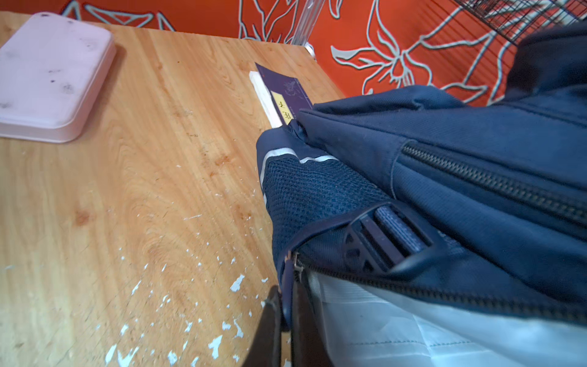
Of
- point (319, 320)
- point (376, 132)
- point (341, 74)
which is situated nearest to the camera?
point (319, 320)

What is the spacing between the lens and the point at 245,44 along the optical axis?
533mm

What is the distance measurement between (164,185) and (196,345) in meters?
0.173

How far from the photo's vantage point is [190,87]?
0.375 m

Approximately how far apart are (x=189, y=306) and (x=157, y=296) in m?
0.033

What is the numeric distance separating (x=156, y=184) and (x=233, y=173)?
0.101 meters

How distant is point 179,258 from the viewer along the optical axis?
0.231 meters

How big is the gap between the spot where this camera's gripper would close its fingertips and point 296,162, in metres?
0.094

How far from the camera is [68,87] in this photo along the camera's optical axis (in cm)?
25.0

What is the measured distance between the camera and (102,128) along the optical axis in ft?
0.893

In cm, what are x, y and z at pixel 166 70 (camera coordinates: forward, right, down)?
(37.3, -21.8, -18.0)

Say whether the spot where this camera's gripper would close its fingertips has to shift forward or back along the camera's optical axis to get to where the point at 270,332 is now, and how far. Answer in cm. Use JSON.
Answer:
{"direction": "back", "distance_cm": 2.8}

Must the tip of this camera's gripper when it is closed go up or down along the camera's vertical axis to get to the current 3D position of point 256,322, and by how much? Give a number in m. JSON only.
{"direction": "down", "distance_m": 0.101}

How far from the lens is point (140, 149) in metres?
0.278

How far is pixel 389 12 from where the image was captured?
49.5 cm

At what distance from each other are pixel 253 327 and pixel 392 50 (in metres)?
0.610

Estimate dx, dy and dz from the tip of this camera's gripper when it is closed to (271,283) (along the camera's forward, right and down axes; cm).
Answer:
(16.1, -1.8, 7.3)

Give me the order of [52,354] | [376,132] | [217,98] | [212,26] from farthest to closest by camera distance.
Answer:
[212,26] > [217,98] > [52,354] > [376,132]

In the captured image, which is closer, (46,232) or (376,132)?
(376,132)

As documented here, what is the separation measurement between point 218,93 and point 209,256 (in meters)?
0.288

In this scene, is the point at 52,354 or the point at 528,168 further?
the point at 52,354

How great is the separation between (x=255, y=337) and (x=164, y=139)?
0.305 m

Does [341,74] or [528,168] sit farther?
[341,74]

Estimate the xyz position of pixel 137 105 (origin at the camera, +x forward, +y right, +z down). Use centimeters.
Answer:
(31.2, -22.5, -10.2)

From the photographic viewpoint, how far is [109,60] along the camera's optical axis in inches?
12.62

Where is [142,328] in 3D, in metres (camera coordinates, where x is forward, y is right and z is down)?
(0.191, -0.133, 0.132)

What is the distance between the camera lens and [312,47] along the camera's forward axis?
0.677m
